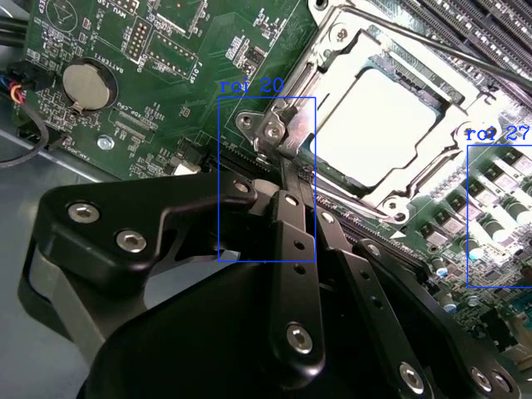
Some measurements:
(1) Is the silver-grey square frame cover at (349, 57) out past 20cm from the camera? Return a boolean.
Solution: false
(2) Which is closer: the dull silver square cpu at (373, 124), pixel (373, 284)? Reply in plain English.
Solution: Going with pixel (373, 284).
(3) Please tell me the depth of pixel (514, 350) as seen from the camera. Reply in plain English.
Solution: It's about 18.8cm away.
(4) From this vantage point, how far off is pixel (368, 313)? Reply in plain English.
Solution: Estimated at 7.7cm.
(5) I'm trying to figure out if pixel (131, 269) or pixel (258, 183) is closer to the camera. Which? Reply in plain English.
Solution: Pixel (131, 269) is closer to the camera.
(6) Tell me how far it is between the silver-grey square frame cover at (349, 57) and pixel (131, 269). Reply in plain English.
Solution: About 10.9cm apart.
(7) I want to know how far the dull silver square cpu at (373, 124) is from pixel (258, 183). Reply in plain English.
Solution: It comes to 5.6cm.
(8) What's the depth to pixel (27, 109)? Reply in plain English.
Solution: Estimated at 13.4cm.
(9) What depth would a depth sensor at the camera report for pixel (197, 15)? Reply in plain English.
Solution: That's 12.8cm.
